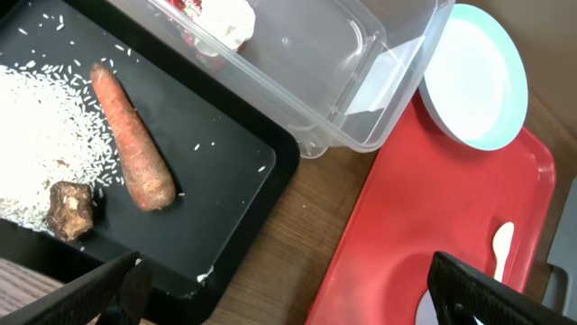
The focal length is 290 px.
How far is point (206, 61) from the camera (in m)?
0.226
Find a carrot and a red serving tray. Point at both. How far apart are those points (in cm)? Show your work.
Carrot: pixel (145, 170), depth ≈ 22.7 cm
Red serving tray: pixel (445, 190), depth ≈ 37.9 cm
Gap across the image ≈ 31.7 cm
Depth gap = 37.9 - 22.7 = 15.2 cm
Straight-line distance = sqrt(gap across the image^2 + depth gap^2) = sqrt(31.7^2 + 15.2^2) = 35.2 cm
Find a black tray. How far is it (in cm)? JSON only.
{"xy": [195, 236], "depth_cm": 27.1}
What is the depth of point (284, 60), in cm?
30.5
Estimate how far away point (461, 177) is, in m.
0.389
